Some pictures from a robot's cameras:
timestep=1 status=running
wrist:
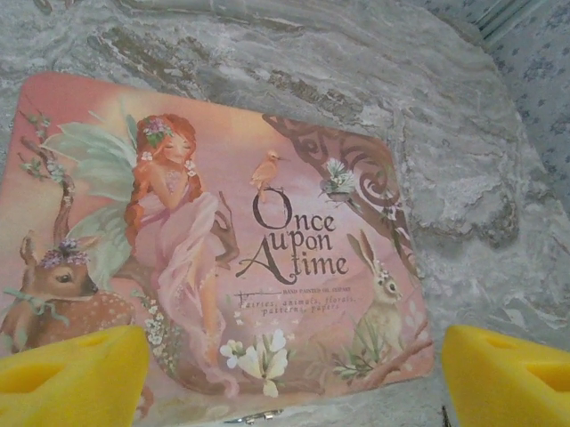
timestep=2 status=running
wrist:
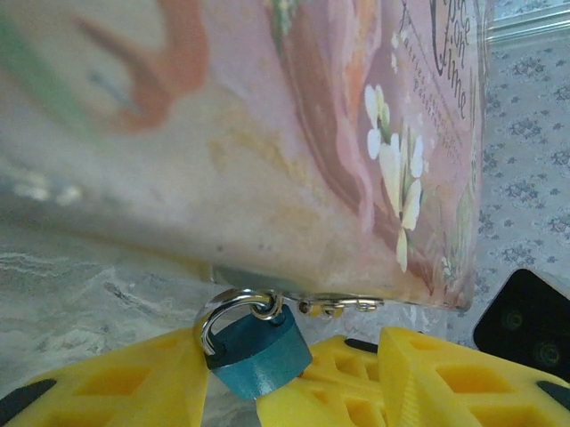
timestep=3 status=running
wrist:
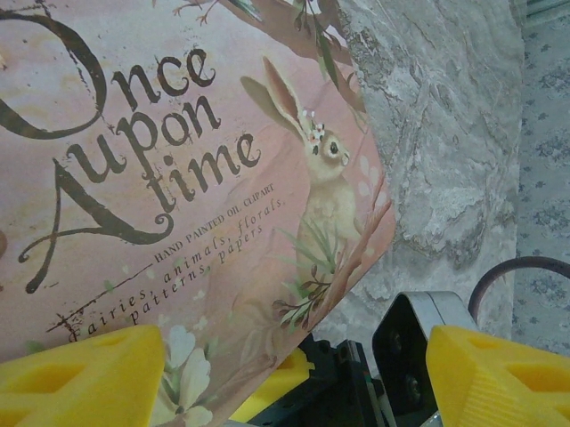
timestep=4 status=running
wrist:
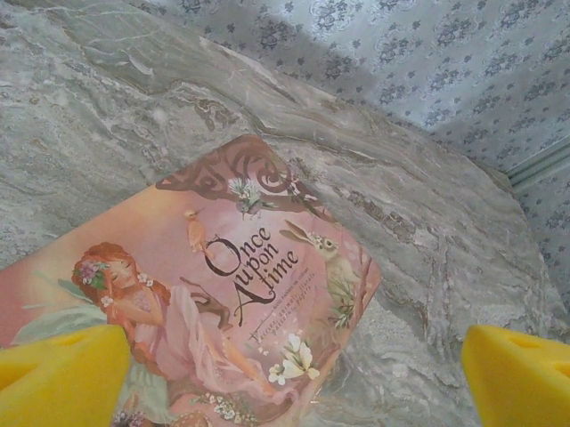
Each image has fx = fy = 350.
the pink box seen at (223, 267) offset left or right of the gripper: 5 centimetres left
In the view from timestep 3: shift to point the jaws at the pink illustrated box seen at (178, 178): 3 centimetres left; 4 centimetres up
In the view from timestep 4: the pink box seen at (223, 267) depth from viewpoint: 24 centimetres
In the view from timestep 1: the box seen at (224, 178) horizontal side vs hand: Left
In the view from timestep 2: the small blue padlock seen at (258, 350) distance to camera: 9 centimetres
